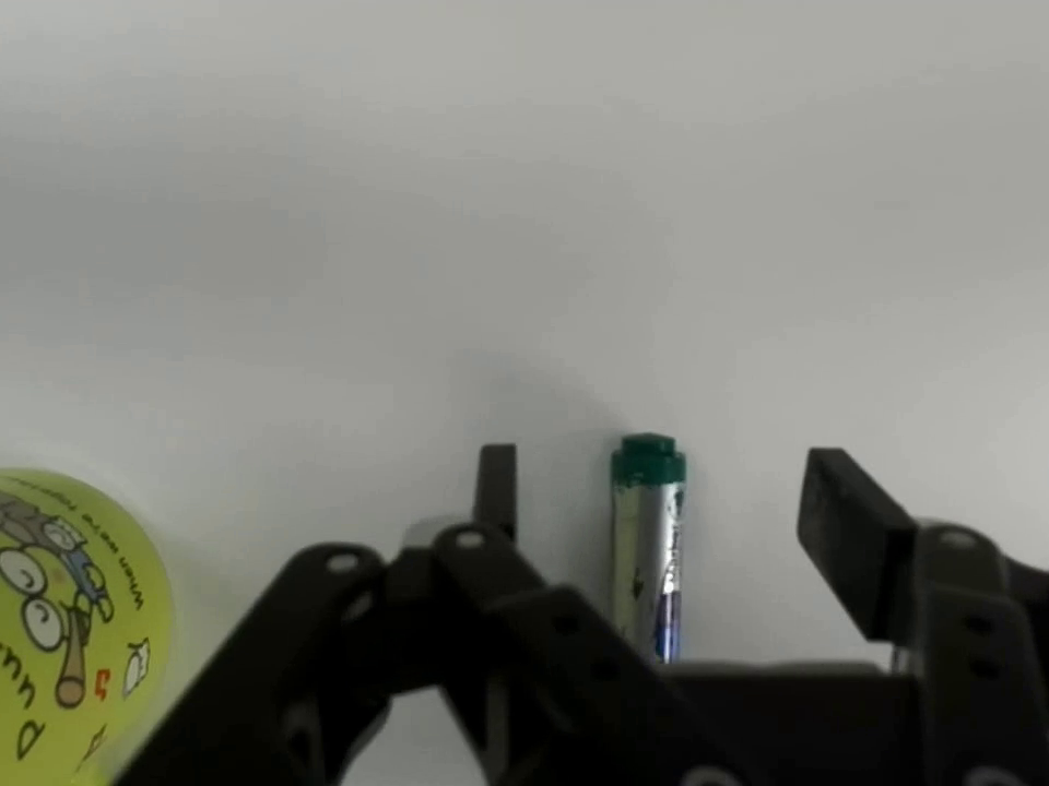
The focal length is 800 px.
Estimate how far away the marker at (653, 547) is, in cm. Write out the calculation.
Real size: about 1.8 cm
Opposite edges: (611, 547), (681, 548)
Apparent size = sqrt((681 - 611)^2 + (548 - 547)^2) = 70 px
Distance from the camera = focal length * real size / apparent size = 800 * 1.8 / 70 = 20.6 cm
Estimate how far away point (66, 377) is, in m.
0.215
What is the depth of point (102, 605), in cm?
18.1
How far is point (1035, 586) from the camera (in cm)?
12.0
